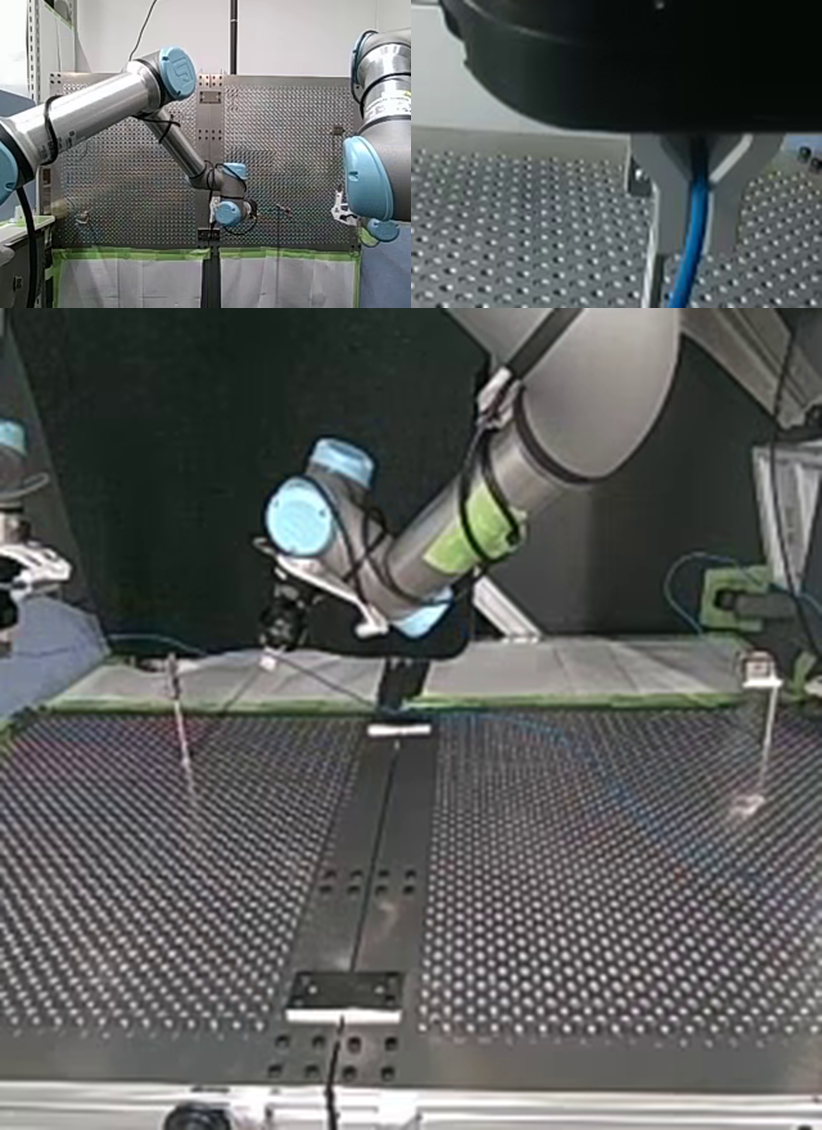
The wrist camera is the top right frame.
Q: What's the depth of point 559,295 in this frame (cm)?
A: 45.2
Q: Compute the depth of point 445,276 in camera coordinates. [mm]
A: 456
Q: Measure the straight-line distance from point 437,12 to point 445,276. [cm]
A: 71.4
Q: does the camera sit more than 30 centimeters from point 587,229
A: yes
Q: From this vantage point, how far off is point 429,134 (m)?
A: 0.682
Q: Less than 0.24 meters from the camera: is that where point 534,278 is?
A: no
